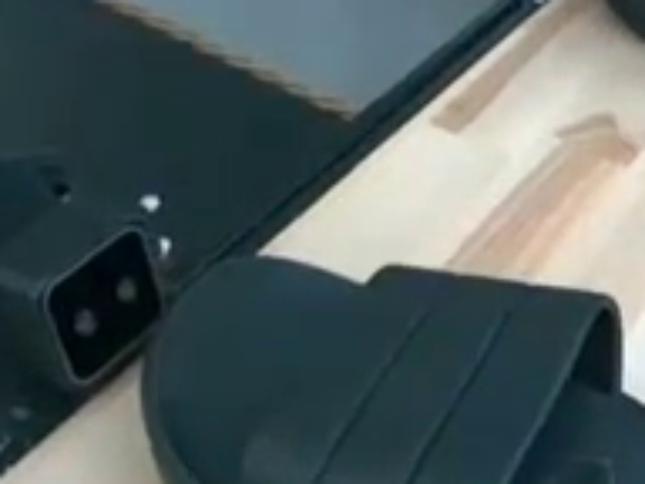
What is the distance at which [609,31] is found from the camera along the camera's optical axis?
1.865 feet

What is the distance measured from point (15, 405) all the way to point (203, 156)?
4.798ft

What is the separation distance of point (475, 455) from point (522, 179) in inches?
8.12

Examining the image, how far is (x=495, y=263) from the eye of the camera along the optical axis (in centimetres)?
43.8

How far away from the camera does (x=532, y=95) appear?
52.6 cm

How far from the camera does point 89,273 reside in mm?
367

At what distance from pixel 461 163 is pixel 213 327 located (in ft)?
0.531

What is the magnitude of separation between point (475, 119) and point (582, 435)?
21.2cm

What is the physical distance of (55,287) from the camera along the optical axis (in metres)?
0.361

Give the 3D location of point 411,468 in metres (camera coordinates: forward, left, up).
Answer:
(0.299, -0.024, -0.061)

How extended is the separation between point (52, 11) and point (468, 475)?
198.4 centimetres

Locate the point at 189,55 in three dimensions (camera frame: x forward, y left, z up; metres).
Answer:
(2.049, 0.214, 0.321)

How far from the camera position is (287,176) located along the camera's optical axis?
470mm

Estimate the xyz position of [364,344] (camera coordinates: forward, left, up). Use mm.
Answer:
(340, -13, -31)

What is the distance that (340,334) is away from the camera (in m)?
0.348

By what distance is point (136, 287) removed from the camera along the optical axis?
38.2cm

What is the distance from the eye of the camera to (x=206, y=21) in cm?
217.2
